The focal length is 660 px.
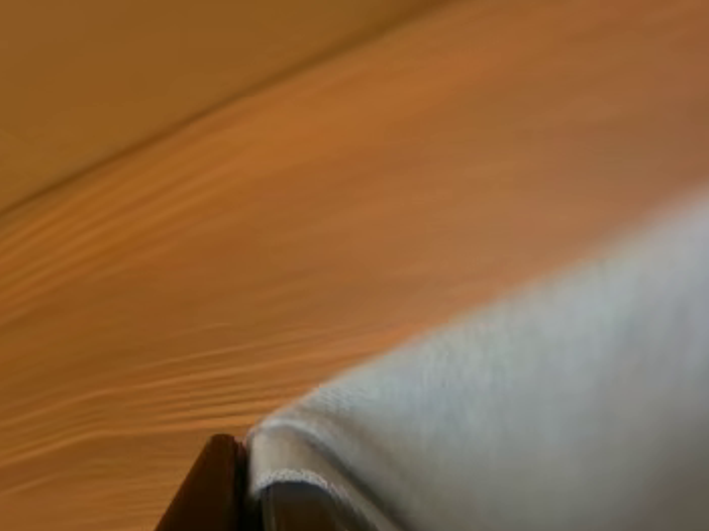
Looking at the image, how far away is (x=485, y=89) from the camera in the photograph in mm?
277

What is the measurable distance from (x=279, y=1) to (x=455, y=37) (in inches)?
3.04

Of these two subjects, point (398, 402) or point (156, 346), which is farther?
point (156, 346)

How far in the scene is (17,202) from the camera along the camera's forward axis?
391 millimetres

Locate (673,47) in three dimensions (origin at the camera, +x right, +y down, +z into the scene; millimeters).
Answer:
(113, -79, 251)

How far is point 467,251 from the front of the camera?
26.7 centimetres

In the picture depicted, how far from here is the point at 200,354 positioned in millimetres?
311

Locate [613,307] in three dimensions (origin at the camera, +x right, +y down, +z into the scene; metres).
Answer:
(0.089, 0.014, 0.248)

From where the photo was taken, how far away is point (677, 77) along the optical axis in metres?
0.25

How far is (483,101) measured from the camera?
0.28 m

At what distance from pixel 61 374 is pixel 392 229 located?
20.4 cm

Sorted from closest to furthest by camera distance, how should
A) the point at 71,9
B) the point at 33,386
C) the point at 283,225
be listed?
the point at 71,9 → the point at 283,225 → the point at 33,386

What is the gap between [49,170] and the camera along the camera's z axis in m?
0.36

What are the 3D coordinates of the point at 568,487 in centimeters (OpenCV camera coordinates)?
(7.3, 7.8, 24.8)

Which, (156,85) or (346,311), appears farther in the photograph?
(156,85)

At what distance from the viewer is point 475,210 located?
0.27 meters

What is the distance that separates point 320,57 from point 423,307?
13.2cm

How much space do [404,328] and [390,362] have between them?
0.050 ft

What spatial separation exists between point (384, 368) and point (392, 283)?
35 millimetres

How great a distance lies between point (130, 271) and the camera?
1.119 feet

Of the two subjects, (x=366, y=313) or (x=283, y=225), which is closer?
(x=366, y=313)

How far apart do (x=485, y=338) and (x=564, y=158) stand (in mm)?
74

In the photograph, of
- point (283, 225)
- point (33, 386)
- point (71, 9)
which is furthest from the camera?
point (33, 386)
